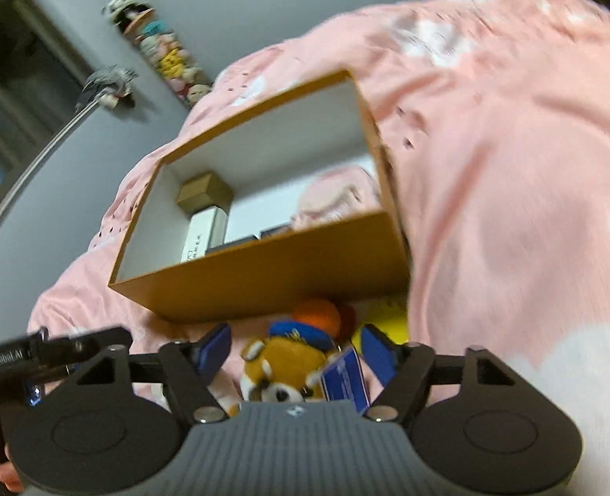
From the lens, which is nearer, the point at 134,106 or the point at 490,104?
the point at 490,104

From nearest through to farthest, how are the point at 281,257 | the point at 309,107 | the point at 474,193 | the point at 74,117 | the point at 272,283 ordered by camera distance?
the point at 474,193 → the point at 281,257 → the point at 272,283 → the point at 309,107 → the point at 74,117

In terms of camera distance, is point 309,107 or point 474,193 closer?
point 474,193

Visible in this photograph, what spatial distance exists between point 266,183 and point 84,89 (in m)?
1.818

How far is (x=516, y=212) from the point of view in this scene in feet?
0.416

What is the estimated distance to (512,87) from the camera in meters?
0.167

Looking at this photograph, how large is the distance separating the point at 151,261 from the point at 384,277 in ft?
0.940

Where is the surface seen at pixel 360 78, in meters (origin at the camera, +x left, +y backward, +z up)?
(-0.093, -0.428, 0.283)

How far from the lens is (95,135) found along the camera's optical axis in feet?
4.237

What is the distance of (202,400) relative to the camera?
0.060 m

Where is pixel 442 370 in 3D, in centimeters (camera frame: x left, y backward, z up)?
(-4.3, -7.8, -3.7)

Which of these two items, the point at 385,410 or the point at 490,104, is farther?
the point at 490,104

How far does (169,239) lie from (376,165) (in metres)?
0.307

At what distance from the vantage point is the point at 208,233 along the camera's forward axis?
378mm

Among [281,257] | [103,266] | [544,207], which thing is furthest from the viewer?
[103,266]

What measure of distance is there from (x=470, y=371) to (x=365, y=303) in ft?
0.630

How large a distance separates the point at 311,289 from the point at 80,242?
1482mm

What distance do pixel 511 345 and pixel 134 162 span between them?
1.919 m

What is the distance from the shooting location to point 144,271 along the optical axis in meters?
0.330

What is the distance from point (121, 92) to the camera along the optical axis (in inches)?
51.97

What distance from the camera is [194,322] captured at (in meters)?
0.333

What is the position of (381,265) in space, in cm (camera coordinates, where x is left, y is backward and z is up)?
(-5.7, -21.5, -1.3)

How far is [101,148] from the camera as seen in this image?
52.23 inches
